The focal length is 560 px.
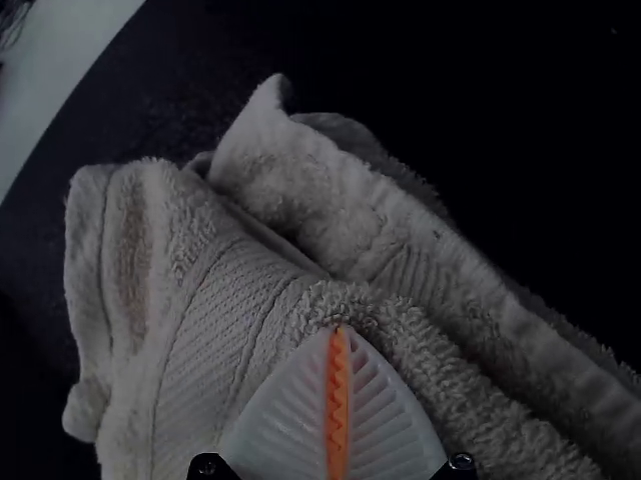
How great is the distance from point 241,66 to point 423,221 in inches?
6.11

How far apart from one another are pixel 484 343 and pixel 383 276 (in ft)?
0.09

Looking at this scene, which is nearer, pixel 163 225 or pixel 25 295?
pixel 163 225

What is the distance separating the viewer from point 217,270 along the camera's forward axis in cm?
12.8

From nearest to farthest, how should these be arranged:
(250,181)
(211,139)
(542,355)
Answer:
(542,355)
(250,181)
(211,139)

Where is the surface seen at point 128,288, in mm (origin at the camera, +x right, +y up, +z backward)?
(-52, -10, -136)

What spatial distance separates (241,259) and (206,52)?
168 mm

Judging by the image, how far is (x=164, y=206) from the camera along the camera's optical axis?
0.13 meters

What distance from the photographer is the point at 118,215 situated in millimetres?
135

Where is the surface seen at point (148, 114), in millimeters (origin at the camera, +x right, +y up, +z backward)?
(-93, 70, -266)

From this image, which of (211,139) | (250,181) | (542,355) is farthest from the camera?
(211,139)

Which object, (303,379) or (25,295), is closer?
(303,379)

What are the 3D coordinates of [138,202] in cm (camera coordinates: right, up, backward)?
(-4.9, 1.2, -13.5)

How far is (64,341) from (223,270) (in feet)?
0.52

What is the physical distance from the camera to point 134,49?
0.32m

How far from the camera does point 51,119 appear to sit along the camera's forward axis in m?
0.38

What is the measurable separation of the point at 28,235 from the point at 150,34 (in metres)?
0.15

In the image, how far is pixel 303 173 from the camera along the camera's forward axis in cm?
12.8

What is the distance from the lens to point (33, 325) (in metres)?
0.27

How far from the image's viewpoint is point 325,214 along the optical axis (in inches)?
5.10

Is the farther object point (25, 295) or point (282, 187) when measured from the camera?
point (25, 295)

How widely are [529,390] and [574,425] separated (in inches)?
0.51

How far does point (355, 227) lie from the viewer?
0.405ft
